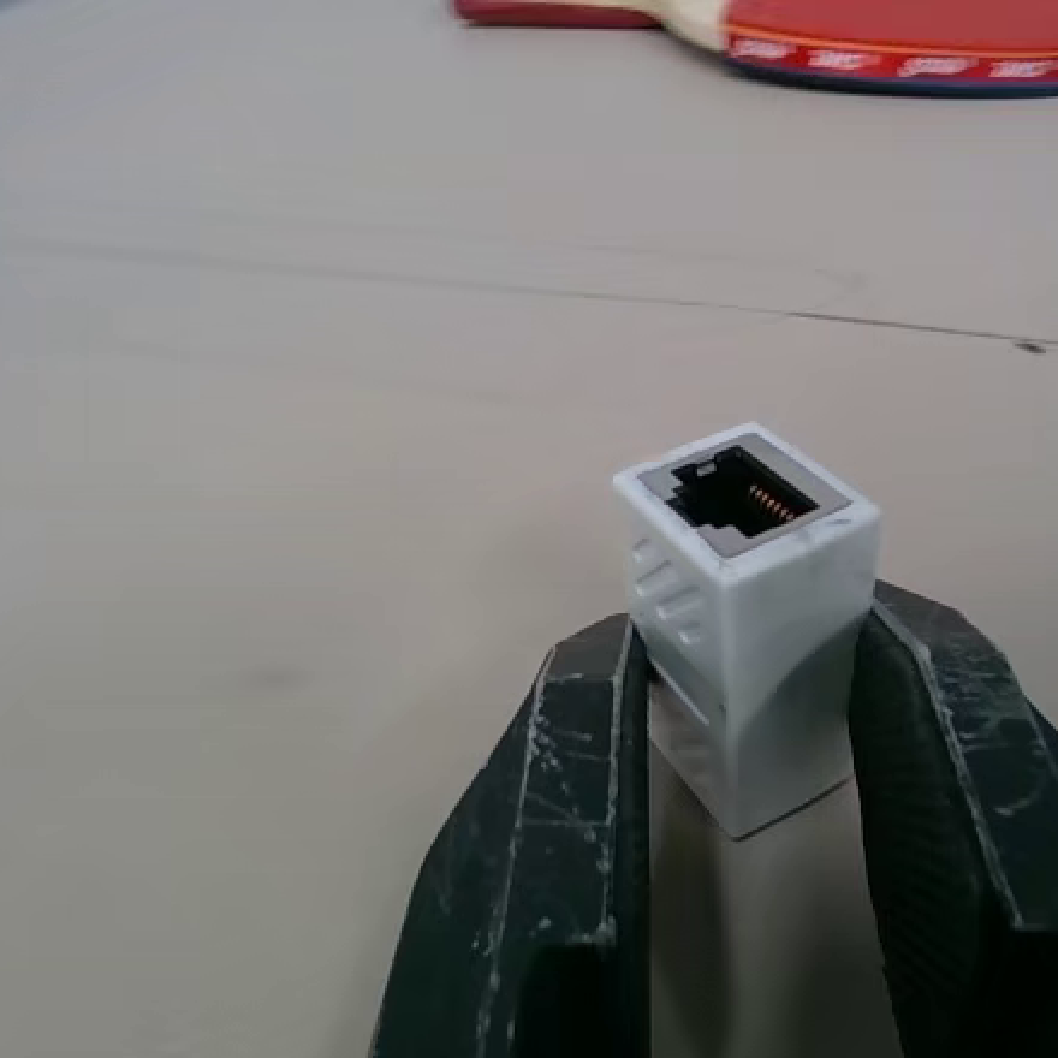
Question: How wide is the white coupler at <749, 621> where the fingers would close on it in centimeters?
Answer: 2.1cm.

